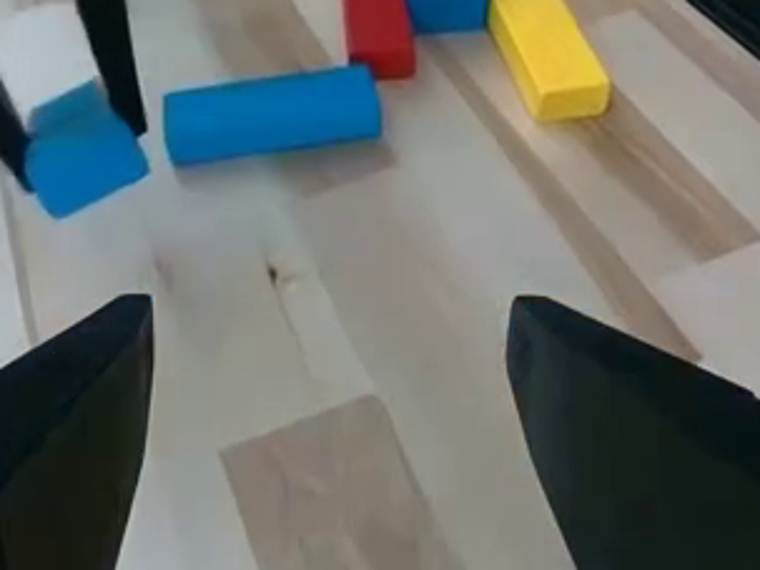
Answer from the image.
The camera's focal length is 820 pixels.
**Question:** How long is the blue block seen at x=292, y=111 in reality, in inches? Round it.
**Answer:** 3in.

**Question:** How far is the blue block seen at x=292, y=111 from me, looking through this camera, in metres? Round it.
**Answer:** 0.28m.

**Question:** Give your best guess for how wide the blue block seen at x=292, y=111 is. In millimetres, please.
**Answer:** 26mm.

